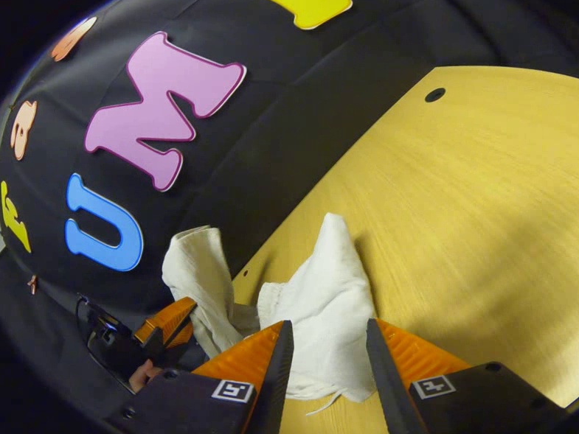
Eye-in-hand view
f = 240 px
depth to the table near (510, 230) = 16.4 centimetres.
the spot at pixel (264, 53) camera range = 43.1 centimetres.
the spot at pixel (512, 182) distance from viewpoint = 18.1 centimetres.
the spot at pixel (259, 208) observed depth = 66.7 centimetres.
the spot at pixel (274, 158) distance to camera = 60.0 centimetres.
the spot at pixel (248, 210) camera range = 66.2 centimetres.
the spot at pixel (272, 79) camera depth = 47.6 centimetres.
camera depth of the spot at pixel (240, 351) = 10.3 centimetres.
